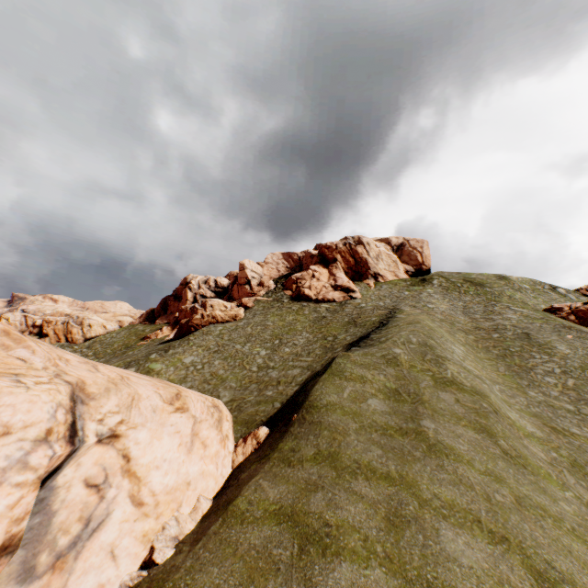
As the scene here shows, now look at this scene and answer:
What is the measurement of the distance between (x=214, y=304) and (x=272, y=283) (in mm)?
13627

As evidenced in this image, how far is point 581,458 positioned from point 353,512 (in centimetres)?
1440

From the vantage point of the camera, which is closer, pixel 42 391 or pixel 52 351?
pixel 42 391

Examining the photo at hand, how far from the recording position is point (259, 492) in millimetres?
11219

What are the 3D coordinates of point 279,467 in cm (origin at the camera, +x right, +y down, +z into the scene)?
(-62, 748, 1270)

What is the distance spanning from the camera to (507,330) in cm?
3506

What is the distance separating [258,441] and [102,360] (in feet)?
135

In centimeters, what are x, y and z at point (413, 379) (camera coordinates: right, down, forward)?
(763, 547, 1872)

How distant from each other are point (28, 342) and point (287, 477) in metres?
10.7

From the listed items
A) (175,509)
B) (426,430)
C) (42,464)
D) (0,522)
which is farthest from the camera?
(426,430)

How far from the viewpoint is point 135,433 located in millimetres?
10977

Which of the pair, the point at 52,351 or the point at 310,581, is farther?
the point at 52,351

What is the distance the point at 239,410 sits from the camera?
24.5m

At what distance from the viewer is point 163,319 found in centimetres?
6481

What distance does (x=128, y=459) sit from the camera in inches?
406

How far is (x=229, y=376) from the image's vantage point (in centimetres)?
3164

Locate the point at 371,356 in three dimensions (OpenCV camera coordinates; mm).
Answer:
(5723, 4571, 21672)

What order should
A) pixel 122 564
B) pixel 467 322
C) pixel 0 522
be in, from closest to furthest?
pixel 0 522
pixel 122 564
pixel 467 322

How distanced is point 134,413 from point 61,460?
313 centimetres

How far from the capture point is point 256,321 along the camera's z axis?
45.8m

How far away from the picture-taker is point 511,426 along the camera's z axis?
53.4ft

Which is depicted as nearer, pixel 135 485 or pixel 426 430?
pixel 135 485

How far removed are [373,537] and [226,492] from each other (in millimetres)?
6404
